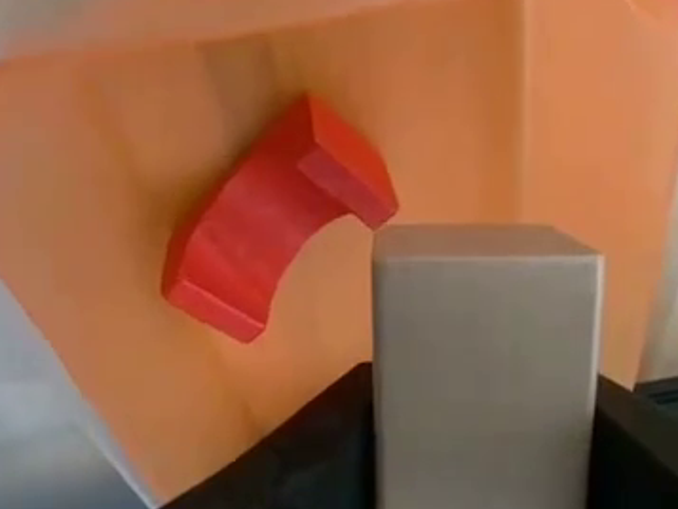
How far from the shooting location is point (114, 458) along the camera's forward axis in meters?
0.25

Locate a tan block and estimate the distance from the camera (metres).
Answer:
(487, 325), 0.077 metres

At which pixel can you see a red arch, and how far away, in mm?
[276,211], 173 mm

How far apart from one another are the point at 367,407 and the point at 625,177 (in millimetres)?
156

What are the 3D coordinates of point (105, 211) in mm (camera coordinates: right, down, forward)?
(-65, -12, 184)

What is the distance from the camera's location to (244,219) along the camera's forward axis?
0.17 m

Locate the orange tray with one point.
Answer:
(95,230)

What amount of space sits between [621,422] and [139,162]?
0.479 ft

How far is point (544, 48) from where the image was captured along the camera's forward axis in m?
0.17

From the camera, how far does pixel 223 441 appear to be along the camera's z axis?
227 mm

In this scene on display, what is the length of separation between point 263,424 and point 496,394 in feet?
0.60

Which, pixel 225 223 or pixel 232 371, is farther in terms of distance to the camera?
pixel 232 371

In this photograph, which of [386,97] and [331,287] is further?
[331,287]

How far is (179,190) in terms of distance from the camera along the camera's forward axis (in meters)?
0.18

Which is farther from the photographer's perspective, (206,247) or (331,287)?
(331,287)

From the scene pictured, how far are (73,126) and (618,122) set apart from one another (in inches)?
6.21

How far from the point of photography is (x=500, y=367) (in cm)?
7.8

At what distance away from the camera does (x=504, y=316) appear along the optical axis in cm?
7.6

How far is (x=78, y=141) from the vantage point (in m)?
0.17

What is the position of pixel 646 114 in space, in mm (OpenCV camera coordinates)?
(97, -45, 186)
